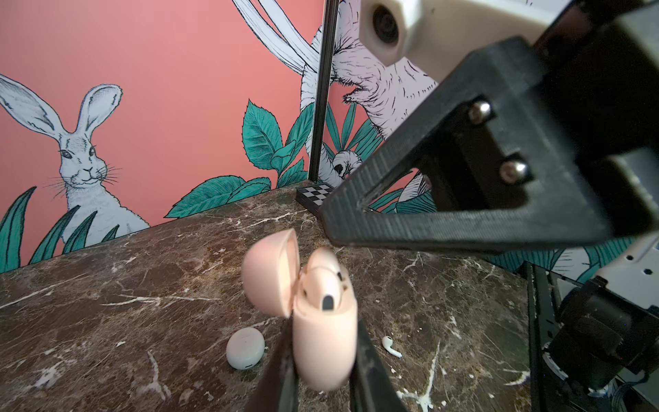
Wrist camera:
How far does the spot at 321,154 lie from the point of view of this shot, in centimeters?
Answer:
95.4 cm.
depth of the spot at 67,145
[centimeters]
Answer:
41.9 cm.
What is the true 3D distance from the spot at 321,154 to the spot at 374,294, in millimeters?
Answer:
624 mm.
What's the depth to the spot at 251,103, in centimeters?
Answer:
67.7 cm.
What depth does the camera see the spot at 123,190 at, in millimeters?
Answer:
503 mm.
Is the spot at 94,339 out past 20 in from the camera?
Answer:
No.
